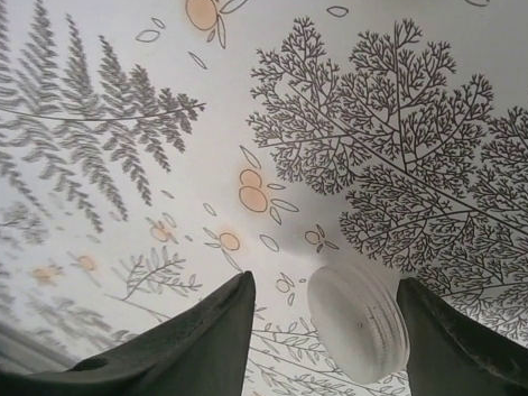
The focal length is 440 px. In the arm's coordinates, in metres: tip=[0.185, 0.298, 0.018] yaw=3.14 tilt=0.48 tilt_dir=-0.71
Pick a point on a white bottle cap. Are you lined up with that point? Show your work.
White bottle cap: pixel (357, 319)
Spot straight below the gripper: (332, 273)
Gap right in the image ≈ 0.012 m
Gap up in the image ≈ -0.010 m
Image right, in the arm's axes = (cos(yaw), sin(yaw)) = (cos(3.14), sin(3.14)) = (-1.000, 0.002)
Image up, in the arm's axes = (-sin(yaw), cos(yaw)) = (-0.002, -1.000)
Move = gap right * image right + gap up * image up = 0.012 * (-1.000, 0.002) + (-0.010) * (-0.002, -1.000) = (-0.012, 0.010) m
New position = tip + move = (0.185, 0.298) + (-0.012, 0.010) = (0.173, 0.308) m
Distance to move = sqrt((-0.012)^2 + 0.010^2) = 0.016 m
Lined up (within 0.02 m)? 0.016 < 0.02, so yes
